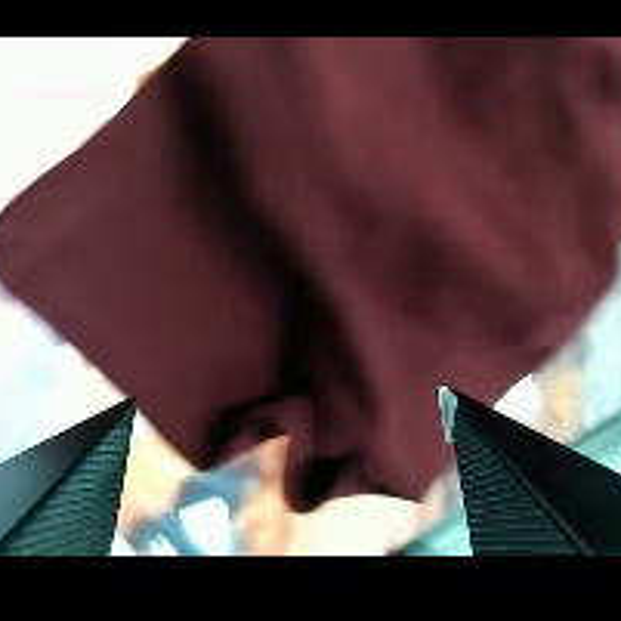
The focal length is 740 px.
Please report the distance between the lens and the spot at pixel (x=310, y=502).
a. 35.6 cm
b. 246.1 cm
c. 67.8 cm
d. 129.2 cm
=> a.
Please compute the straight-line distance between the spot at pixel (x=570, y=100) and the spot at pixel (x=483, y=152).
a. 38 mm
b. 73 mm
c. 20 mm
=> b.
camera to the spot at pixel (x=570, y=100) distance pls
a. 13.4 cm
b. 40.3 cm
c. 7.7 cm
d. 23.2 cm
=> b.
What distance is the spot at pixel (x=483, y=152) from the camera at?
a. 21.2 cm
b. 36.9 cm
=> b.
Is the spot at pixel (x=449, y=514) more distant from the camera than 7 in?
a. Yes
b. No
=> a.
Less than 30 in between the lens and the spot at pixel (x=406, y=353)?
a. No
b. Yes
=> b.
